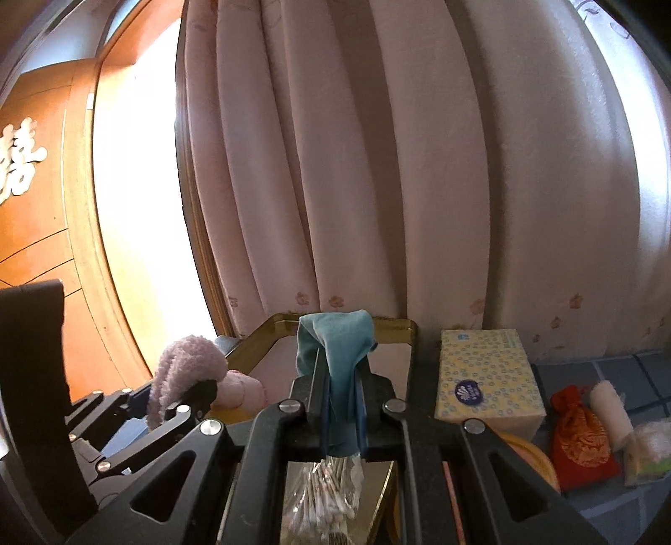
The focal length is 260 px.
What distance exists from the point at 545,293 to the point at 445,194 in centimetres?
16.0

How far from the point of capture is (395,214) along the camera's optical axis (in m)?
0.25

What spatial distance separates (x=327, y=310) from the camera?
0.33m

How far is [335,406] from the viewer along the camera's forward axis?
0.316 ft

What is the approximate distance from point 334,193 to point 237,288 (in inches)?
7.68

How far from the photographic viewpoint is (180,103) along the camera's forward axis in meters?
0.31

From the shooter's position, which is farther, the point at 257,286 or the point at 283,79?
the point at 257,286

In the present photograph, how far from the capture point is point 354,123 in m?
0.21

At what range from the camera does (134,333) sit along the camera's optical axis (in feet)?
2.92

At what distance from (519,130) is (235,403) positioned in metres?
0.35

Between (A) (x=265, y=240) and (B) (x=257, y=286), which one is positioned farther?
(B) (x=257, y=286)

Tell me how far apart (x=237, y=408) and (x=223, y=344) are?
0.22 metres

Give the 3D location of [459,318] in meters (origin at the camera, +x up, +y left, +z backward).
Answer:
(-0.032, -0.135, -0.263)

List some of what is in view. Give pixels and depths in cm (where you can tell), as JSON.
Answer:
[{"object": "red pouch", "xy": [581, 439]}, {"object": "gold-rimmed tray", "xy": [394, 325], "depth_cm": 30.5}, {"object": "yellow tissue box", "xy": [487, 378], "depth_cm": 18.3}]

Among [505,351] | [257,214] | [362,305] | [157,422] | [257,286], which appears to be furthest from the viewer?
[257,286]

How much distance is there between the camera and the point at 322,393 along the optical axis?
0.284 feet

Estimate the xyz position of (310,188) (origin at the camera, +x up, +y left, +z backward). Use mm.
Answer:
(97, 26, -234)

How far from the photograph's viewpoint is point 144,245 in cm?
92.2
